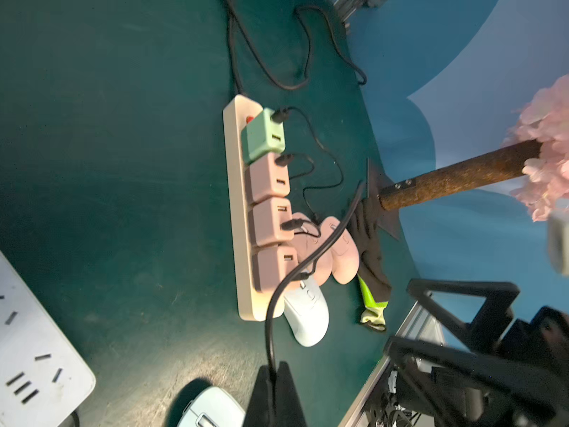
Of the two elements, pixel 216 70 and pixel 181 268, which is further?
pixel 216 70

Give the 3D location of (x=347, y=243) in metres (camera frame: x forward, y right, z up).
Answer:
(0.371, 0.096, -0.045)

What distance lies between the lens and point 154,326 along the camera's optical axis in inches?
7.88

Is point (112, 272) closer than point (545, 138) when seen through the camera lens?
Yes

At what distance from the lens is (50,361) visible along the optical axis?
0.135 m

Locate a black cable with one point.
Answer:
[305, 267]

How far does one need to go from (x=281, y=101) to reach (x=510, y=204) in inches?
19.84

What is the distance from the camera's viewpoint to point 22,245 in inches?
6.17

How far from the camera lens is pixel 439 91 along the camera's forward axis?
1.796 feet

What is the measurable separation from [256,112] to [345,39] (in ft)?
1.454

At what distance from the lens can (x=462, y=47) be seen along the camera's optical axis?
20.10 inches

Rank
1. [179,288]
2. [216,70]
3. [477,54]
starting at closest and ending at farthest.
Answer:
[179,288]
[216,70]
[477,54]

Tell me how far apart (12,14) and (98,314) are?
0.226 m

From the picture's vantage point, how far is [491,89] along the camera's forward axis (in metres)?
0.502

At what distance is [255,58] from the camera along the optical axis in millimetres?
363

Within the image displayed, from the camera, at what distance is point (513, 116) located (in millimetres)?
492

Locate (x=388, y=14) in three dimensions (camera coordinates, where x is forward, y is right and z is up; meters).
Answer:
(0.566, 0.226, 0.404)

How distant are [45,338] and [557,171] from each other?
54.7 centimetres
